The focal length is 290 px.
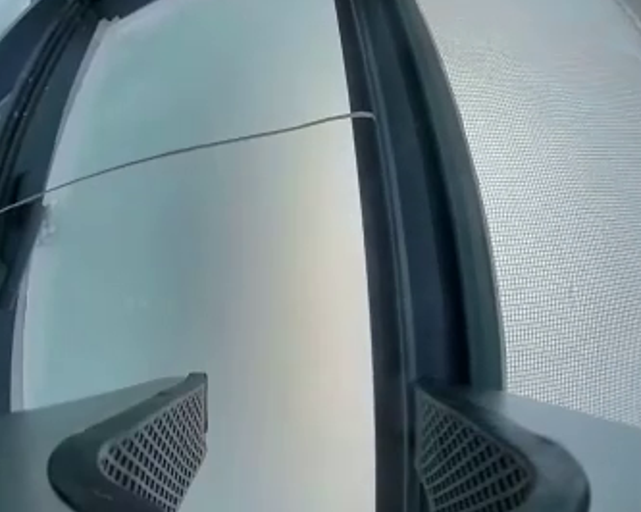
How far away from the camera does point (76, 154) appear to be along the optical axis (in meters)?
0.279

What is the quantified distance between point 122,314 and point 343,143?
0.232m

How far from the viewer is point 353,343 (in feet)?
0.580

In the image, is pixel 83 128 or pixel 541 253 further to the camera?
pixel 83 128

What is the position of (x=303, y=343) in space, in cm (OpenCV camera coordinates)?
(-1.1, 5.6, 18.3)

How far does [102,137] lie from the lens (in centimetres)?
27.2

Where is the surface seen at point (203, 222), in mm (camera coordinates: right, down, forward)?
(-92, -26, 217)

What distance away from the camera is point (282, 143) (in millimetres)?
215

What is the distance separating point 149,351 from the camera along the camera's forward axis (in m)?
0.206

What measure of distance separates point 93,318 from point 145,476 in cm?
23.9

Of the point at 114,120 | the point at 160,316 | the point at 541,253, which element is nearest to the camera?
the point at 541,253

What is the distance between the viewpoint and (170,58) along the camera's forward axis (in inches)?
10.77

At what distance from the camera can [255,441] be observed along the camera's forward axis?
0.578ft

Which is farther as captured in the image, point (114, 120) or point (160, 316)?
point (114, 120)

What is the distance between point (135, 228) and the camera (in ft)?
0.762

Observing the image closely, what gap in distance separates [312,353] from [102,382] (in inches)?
7.78

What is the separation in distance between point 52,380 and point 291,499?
0.270m

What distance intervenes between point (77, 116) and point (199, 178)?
0.270 metres

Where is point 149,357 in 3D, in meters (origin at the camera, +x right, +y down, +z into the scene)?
(-0.136, 0.083, 0.205)

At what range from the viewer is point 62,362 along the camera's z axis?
22.5 cm

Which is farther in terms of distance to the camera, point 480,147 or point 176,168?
point 176,168

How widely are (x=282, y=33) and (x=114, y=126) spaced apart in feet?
0.707

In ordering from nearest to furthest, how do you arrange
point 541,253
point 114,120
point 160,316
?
point 541,253 → point 160,316 → point 114,120
